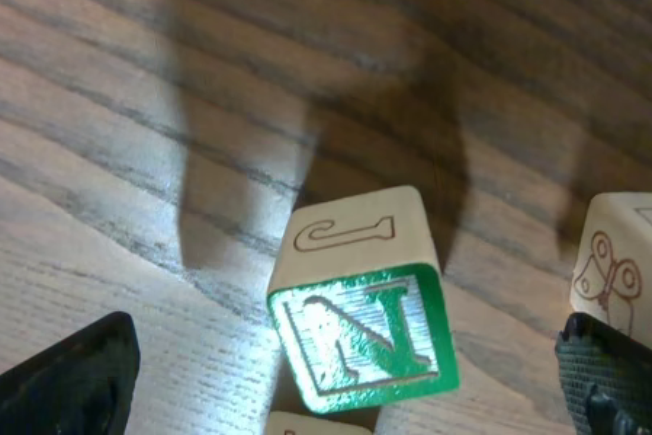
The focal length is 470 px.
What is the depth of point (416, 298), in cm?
7.8
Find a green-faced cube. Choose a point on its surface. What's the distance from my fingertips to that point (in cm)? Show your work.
Where the fingertips would meet: pixel (339, 340), depth ≈ 9.5 cm
Green-faced cube: pixel (357, 309), depth ≈ 7.9 cm
Ahead = object depth − fingertip depth = 7.9 − 9.5 = -1.6 cm
Right of the fingertips ≈ 0.3 cm
Down from the fingertips ≈ -1.1 cm
Straight-line distance = √(ahead² + right² + down²) = √((-1.6)² + 0.3² + (-1.1)²) = 2.0 cm
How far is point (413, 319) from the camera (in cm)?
8.0
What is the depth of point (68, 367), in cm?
7.5
